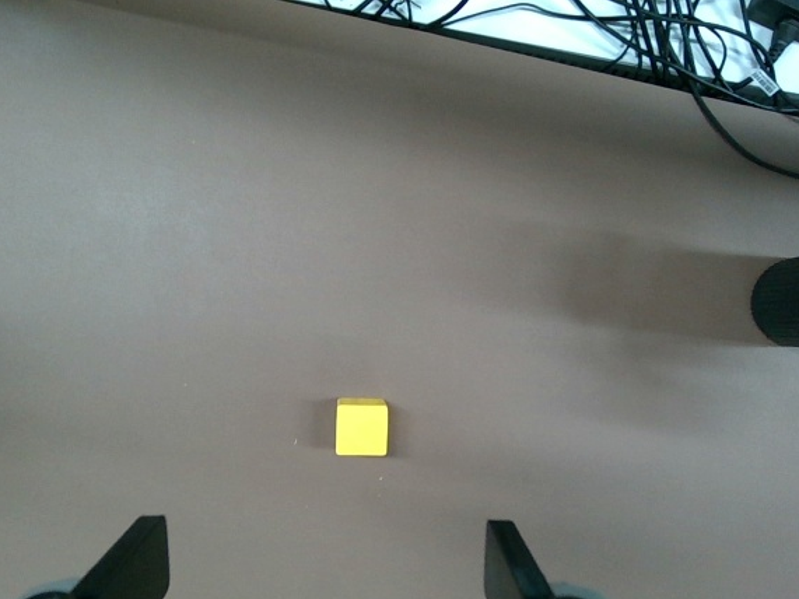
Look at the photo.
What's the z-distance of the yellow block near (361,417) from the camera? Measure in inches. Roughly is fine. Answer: 21 in.
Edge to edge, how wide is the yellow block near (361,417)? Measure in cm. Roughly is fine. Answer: 5 cm.
